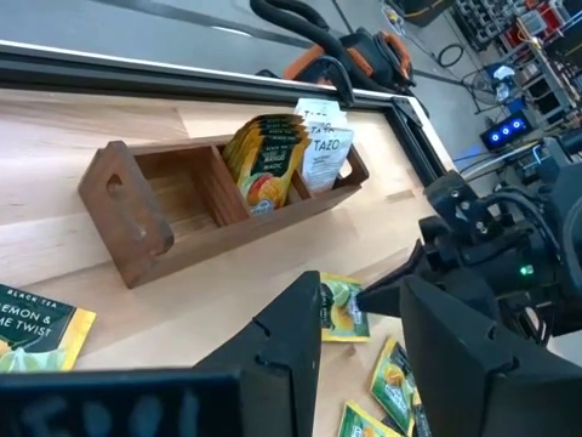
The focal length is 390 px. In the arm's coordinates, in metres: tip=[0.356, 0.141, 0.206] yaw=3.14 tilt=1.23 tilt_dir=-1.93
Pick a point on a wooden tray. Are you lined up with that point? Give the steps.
Wooden tray: pixel (140, 202)
Going straight down, the gripper lands at: (101, 428)
Gap right in the picture ≈ -0.040 m, after correcting for the viewing angle (in raw pixels, the point is right of the landing spot)
Gap up in the picture ≈ 0.100 m
Picture right, in the arm's axes = (cos(yaw), sin(yaw)) = (cos(3.14), sin(3.14)) = (-1.000, 0.002)
Picture up, in the arm's axes = (-sin(yaw), cos(yaw)) = (-0.002, -1.000)
Move = gap right × picture right + gap up × picture up = -0.040 × (-1.000, 0.002) + 0.100 × (-0.002, -1.000) = (0.040, -0.100) m
Target = tip + move = (0.356, 0.141) + (0.040, -0.100) = (0.396, 0.041) m
Length of the move = √(0.040² + (-0.100)²) = 0.108 m
Lined up (within 0.02 m)? 0.108 ≥ 0.02, so no
